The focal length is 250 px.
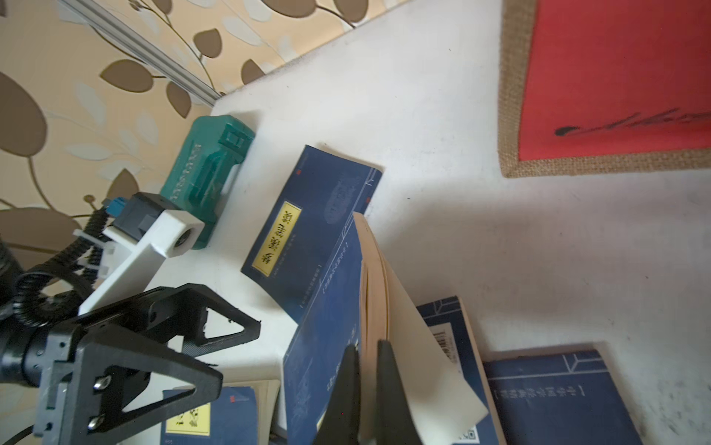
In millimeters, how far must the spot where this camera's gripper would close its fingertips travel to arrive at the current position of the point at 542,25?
139

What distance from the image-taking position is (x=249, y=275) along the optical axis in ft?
1.115

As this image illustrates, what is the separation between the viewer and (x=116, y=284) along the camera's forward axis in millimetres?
204

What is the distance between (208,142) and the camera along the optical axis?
492mm

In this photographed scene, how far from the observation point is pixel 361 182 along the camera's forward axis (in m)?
0.294

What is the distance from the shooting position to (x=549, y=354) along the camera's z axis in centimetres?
16.1

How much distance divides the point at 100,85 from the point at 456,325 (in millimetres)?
870

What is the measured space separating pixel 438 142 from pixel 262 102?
17.40 inches

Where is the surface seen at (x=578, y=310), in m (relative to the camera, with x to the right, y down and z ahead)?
(0.143, 0.056, 0.163)

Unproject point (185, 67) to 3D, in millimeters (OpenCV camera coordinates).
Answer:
(-475, -378, 669)

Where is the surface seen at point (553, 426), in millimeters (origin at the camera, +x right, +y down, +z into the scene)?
(112, 113, 145)

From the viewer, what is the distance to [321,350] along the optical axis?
0.191m

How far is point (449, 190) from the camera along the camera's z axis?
239 mm

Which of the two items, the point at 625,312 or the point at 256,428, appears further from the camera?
the point at 256,428

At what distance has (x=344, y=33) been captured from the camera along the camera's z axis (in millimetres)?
460

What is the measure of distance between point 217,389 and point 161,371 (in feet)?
0.128

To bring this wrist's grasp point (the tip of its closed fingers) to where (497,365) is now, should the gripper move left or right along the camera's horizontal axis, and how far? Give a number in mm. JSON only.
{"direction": "right", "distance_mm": 92}

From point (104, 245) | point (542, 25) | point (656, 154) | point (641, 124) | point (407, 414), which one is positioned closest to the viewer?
point (407, 414)

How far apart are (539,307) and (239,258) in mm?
391

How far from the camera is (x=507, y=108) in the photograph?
0.144 metres

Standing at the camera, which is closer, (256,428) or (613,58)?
(613,58)

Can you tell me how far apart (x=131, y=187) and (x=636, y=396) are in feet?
2.971

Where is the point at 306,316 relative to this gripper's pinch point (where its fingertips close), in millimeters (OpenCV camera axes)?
(-53, 37, 143)

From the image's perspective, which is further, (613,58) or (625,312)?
(625,312)

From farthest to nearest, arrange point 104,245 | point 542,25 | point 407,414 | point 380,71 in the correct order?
point 380,71
point 104,245
point 542,25
point 407,414

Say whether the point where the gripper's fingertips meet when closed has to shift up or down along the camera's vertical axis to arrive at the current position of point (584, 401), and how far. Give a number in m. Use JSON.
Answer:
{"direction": "down", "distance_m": 0.049}

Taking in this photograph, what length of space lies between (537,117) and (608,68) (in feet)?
0.137
